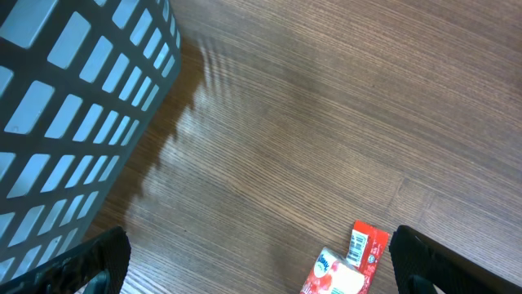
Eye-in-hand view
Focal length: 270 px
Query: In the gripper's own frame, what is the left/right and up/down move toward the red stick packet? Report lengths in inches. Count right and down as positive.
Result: (4.3, 5.2)
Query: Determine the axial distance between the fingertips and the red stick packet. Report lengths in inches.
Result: 5.1
